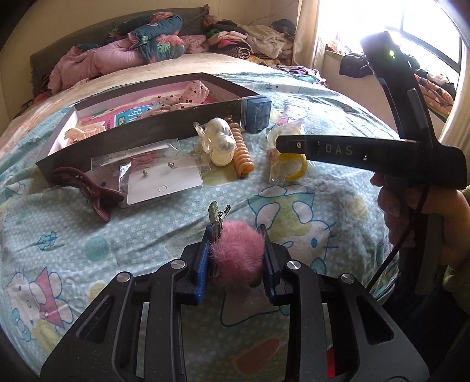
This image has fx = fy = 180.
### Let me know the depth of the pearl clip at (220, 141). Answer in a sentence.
The distance from the camera to the pearl clip at (220, 141) comes out to 0.158 meters.

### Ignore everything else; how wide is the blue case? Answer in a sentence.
For the blue case, the width is 0.037 meters.

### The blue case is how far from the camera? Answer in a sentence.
Relative to the camera, the blue case sits at a depth of 0.206 meters.

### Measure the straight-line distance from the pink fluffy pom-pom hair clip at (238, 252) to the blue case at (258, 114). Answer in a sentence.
Between the pink fluffy pom-pom hair clip at (238, 252) and the blue case, the distance is 0.171 meters.

